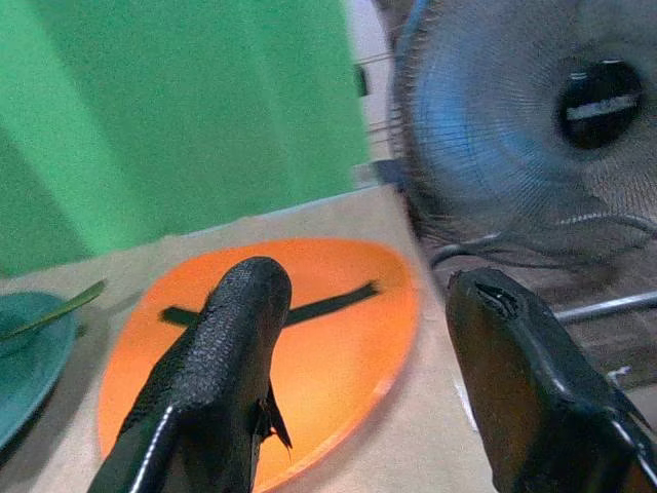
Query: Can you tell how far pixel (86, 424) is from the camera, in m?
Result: Roughly 0.28 m from the viewpoint.
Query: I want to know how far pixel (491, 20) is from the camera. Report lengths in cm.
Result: Roughly 46 cm.
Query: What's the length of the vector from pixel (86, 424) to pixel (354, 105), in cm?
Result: Roughly 35 cm in a straight line.
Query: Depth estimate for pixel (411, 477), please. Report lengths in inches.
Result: Roughly 8 in.
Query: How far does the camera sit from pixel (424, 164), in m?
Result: Close to 0.55 m.
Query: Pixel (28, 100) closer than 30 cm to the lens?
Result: No.
